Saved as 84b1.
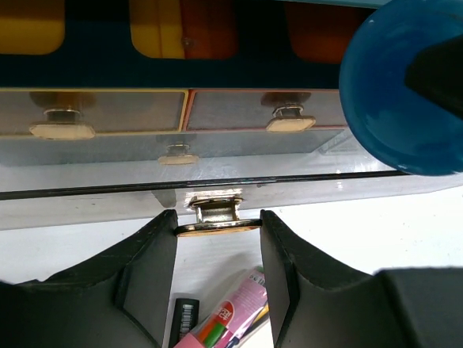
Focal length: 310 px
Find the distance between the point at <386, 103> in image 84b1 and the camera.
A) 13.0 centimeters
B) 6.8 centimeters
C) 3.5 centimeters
A) 13.0 centimeters
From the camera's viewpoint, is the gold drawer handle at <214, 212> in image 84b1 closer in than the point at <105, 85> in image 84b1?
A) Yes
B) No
A) Yes
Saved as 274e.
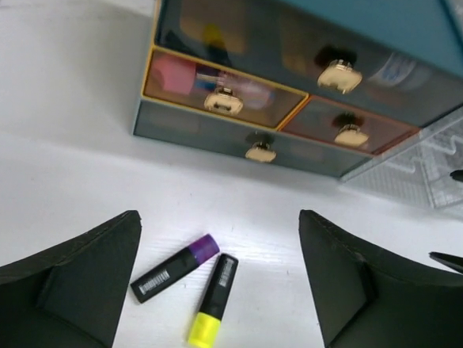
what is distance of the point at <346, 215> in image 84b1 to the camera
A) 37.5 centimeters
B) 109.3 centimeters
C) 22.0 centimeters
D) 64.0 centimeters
A) 37.5 centimeters
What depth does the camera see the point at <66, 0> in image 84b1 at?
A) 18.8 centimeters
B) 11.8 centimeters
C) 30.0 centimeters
A) 18.8 centimeters
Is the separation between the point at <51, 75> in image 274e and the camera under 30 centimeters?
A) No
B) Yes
A) No
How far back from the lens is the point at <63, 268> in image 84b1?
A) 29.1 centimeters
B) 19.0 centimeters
A) 29.1 centimeters
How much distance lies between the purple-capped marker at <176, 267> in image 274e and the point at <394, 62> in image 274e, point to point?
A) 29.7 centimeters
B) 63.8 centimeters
A) 29.7 centimeters
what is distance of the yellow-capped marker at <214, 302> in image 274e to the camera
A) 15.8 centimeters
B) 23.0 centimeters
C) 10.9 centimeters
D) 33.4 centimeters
D) 33.4 centimeters
